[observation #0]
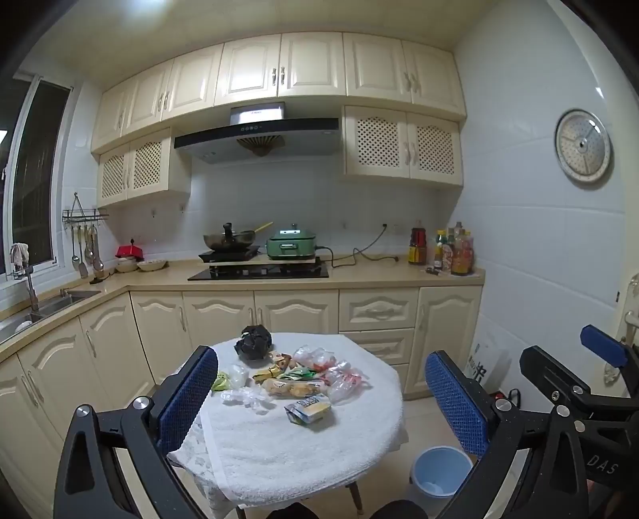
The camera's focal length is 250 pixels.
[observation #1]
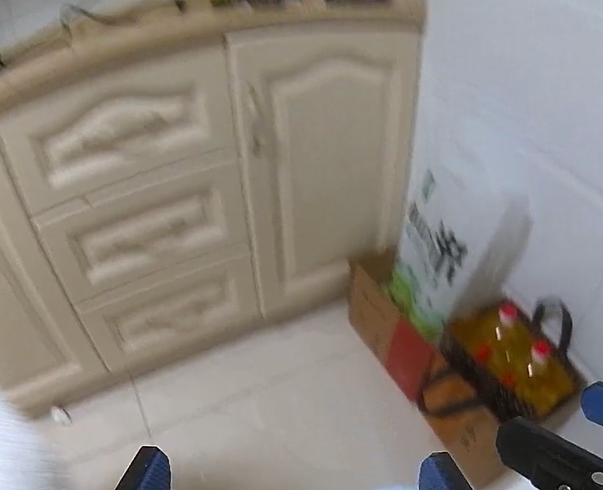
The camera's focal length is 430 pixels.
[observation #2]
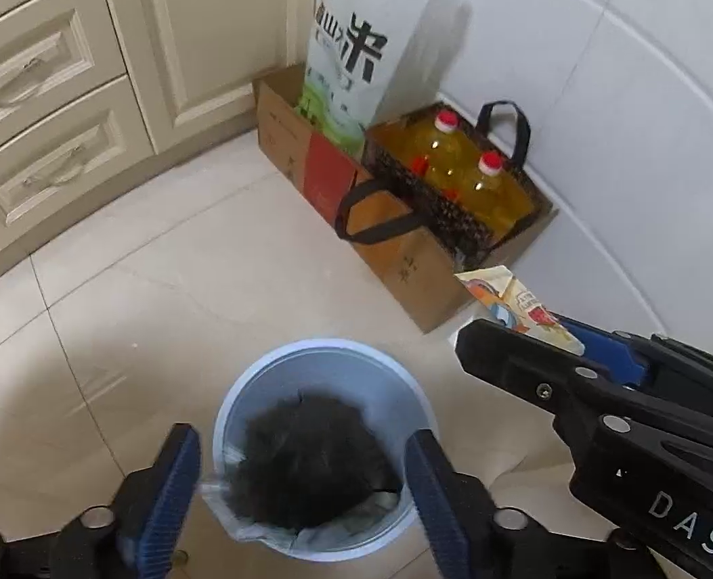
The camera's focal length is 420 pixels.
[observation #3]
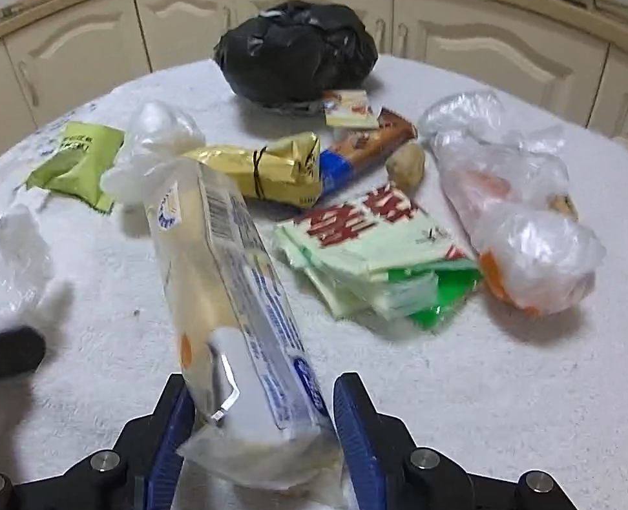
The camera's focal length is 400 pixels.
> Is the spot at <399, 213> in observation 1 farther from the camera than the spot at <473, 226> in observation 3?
yes
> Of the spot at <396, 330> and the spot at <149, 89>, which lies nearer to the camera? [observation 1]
the spot at <149, 89>
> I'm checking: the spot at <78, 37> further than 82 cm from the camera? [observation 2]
no
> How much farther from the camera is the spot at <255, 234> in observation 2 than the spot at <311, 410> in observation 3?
71.7 cm
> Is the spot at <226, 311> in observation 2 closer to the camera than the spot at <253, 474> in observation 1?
yes
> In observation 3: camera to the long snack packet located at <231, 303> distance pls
11.1 cm
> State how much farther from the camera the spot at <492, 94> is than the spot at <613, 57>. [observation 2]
18.7 cm
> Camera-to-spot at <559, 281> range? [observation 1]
79.2 cm
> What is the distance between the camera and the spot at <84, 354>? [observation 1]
89.8 cm
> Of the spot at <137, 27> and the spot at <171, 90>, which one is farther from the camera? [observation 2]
the spot at <171, 90>
